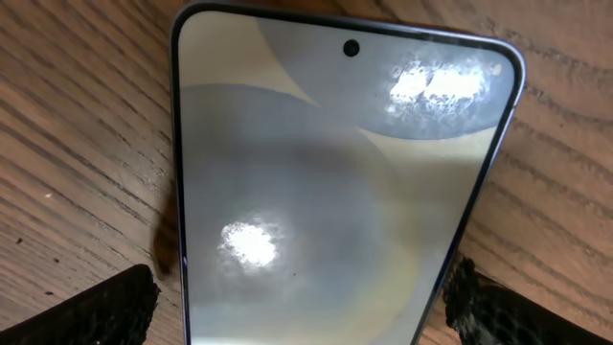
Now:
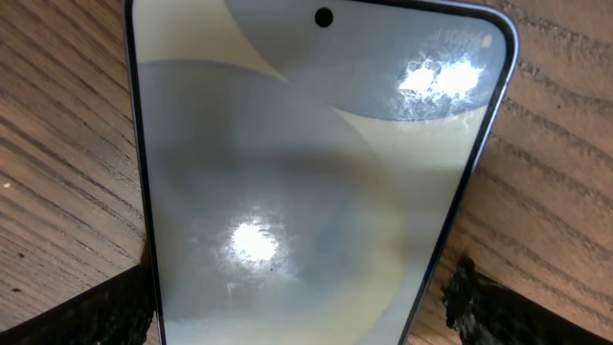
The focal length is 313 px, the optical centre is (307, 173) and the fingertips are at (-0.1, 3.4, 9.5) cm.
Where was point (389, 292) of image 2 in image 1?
[404, 290]
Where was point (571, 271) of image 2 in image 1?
[572, 276]
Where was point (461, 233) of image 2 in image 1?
[469, 240]
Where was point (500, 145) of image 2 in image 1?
[507, 160]
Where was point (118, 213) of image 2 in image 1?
[149, 221]
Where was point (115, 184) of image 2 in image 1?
[148, 194]
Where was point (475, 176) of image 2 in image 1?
[485, 186]
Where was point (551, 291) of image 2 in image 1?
[553, 295]
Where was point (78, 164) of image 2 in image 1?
[114, 176]
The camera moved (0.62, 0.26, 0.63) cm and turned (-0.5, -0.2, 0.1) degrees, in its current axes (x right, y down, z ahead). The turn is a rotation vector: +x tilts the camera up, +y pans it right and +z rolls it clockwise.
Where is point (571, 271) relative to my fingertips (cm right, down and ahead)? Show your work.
Match in image 1: (572, 276)
Lens distortion: small
Corrected for the turn = (572, 276) rotated by (0.5, 0.2, -0.1) degrees = (573, 273)
Parallax in x = 573 - 571 = 2 px, too small to triangulate
Depth by eye ~ 9.4 cm
Right of the camera = (x - centre x) * depth / focal length = (571 - 307) * 9.4 / 313 = 7.9 cm
Down from the camera = (y - centre y) * depth / focal length = (271 - 173) * 9.4 / 313 = 2.9 cm
Offset = (right, down, depth) - fingertips = (7.9, 2.9, 9.4) - (-0.1, 3.4, 9.5) = (8.0, -0.5, -0.1) cm
Between the fingers? no
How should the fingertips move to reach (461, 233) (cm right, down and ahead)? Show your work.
Match in image 1: (469, 240)
Lens distortion: small
Corrected for the turn = (469, 240) rotated by (0.5, 0.2, -0.1) degrees = (470, 237)
Parallax in x = 470 - 461 = 9 px, too small to triangulate
Depth by eye ~ 8.8 cm
Right of the camera = (x - centre x) * depth / focal length = (461 - 307) * 8.8 / 313 = 4.3 cm
Down from the camera = (y - centre y) * depth / focal length = (233 - 173) * 8.8 / 313 = 1.7 cm
Offset = (right, down, depth) - fingertips = (4.3, 1.7, 8.8) - (-0.1, 3.4, 9.5) = (4.4, -1.7, -0.7) cm
Between the fingers? no
